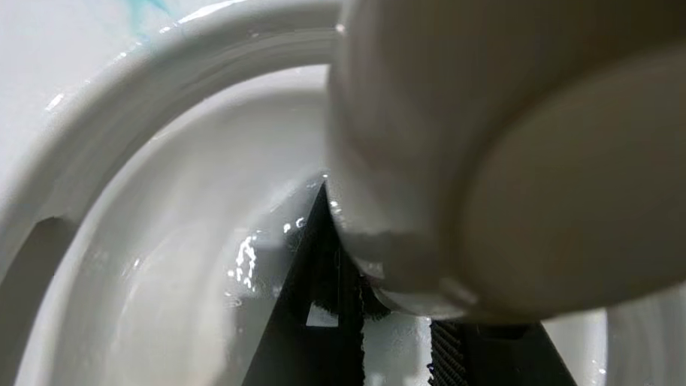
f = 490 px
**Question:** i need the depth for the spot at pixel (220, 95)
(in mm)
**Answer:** 234 mm.

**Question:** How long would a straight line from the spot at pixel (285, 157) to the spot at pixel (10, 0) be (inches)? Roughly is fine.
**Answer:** Roughly 6 in.

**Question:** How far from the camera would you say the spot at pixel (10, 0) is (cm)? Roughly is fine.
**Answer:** 18 cm or so.

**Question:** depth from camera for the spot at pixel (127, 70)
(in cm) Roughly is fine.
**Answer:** Somewhere near 18 cm.

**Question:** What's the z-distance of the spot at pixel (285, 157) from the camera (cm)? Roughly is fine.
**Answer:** Depth: 29 cm.

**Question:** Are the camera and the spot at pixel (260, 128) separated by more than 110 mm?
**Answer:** yes

